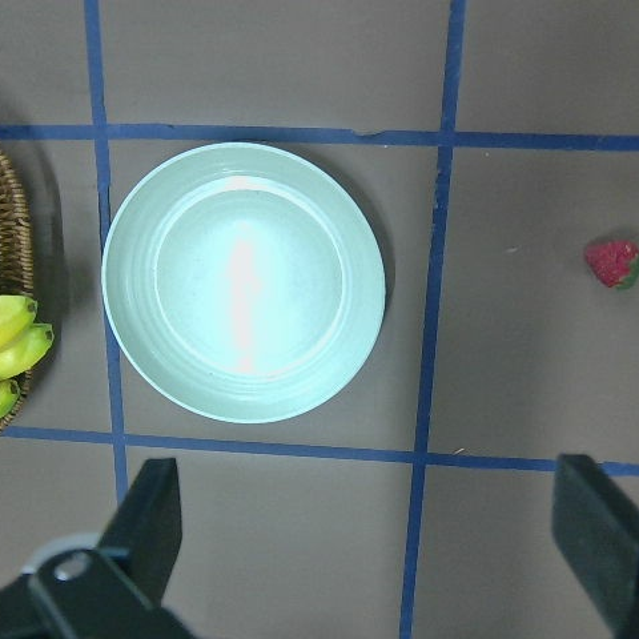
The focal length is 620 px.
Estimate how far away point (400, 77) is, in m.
0.409
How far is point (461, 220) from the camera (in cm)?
43.0
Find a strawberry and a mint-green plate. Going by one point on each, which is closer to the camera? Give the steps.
Strawberry: pixel (617, 260), depth ≈ 40.3 cm
Mint-green plate: pixel (244, 273), depth ≈ 44.5 cm
Comparison: 40.3 < 44.5
Answer: strawberry
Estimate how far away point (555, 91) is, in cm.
40.4
